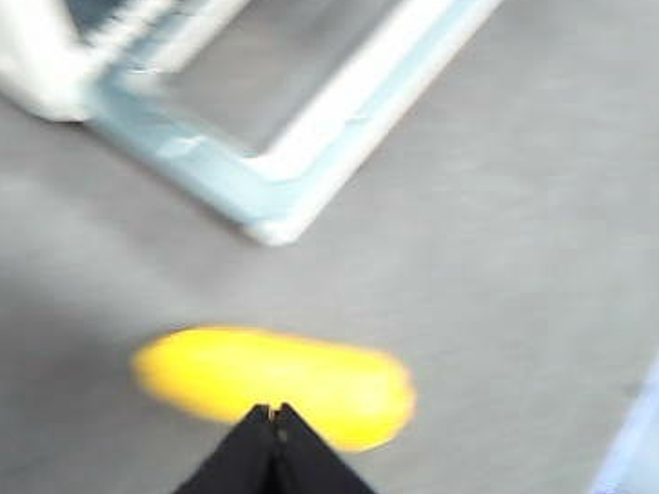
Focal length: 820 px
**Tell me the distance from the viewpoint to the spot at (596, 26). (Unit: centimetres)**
Depth: 55.4 cm.

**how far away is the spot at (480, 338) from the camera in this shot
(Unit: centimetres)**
I'd estimate 45.7 cm.

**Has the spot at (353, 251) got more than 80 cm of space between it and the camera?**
No

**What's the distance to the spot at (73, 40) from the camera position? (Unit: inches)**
Depth: 17.7 in.

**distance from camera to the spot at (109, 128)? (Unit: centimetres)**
About 47.0 cm from the camera.

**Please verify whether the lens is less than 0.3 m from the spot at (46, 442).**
No

